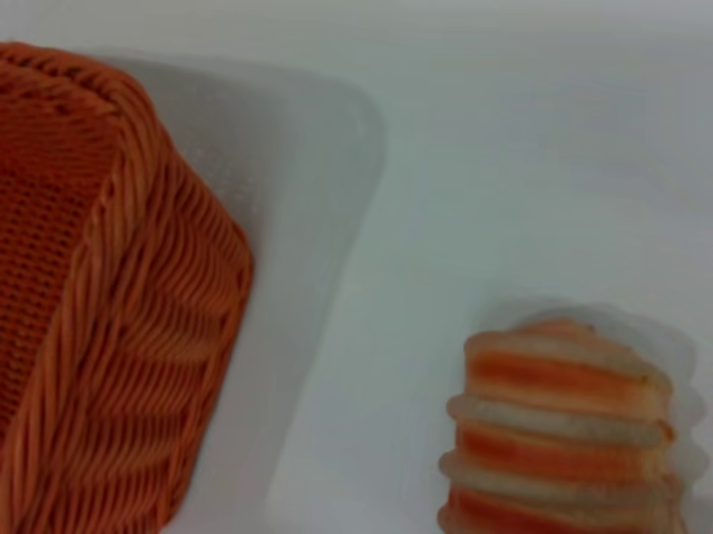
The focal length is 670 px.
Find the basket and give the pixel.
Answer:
[106, 289]

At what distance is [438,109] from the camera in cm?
29.2

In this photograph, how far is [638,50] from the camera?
26.1 centimetres

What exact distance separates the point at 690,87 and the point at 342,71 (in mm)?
148

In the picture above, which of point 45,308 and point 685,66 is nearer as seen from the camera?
point 685,66

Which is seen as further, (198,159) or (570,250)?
(198,159)

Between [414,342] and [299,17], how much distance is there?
6.78 inches

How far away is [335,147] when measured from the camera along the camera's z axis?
0.311 meters

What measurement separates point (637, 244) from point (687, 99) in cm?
5.7

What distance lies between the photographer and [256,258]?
1.049ft

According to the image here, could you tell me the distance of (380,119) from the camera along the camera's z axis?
303 mm

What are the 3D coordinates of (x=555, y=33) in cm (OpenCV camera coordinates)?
(7.7, -9.5, 27.5)

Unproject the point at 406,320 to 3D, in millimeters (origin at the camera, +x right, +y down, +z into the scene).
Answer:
(18, 22, 281)

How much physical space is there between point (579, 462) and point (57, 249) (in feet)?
0.930

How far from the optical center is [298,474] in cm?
29.0

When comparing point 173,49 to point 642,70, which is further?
point 173,49

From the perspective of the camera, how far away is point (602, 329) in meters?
0.248

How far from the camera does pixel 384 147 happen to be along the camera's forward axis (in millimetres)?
300
